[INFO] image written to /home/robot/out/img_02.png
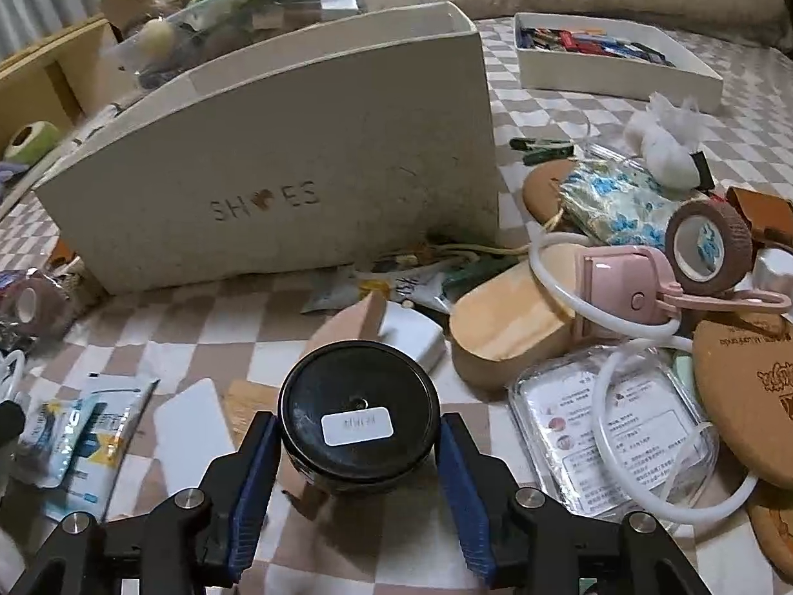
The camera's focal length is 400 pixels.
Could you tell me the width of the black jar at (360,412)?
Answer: Around 4.7cm.
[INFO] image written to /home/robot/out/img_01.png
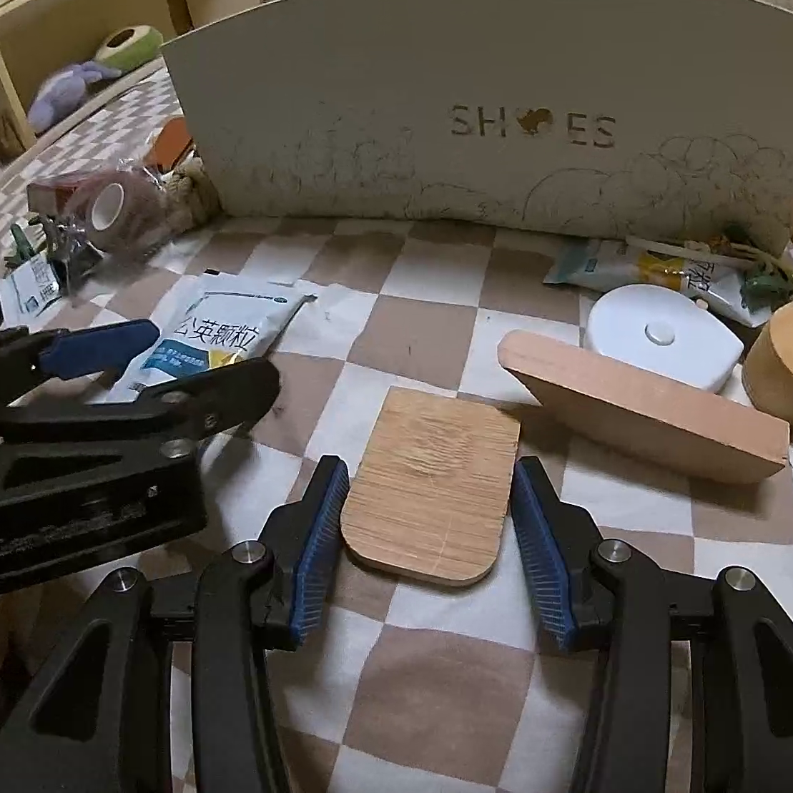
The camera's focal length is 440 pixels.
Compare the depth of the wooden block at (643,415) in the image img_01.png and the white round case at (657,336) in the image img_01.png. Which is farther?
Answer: The white round case.
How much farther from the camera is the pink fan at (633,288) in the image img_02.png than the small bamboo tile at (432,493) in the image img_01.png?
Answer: 2.5cm.
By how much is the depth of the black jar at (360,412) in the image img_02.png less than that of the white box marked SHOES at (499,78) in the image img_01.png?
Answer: 2.6cm.
